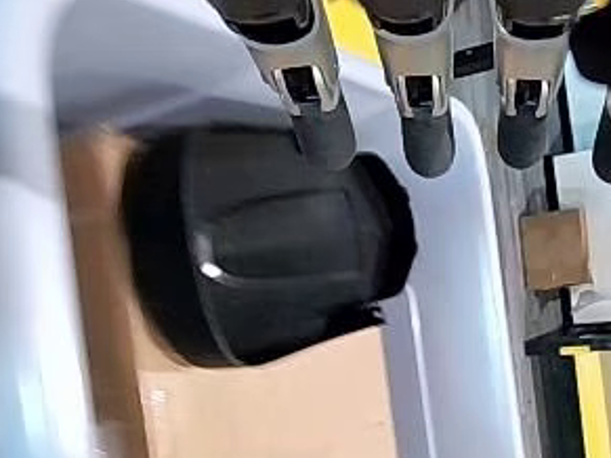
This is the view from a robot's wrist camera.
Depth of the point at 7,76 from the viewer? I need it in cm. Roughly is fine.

18 cm

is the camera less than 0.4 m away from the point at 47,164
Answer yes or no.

Yes

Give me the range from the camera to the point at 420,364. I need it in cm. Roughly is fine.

46 cm

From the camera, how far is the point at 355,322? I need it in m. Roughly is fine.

0.36 m

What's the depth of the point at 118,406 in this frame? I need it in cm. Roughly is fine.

28 cm

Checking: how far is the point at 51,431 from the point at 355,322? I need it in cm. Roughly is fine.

21 cm

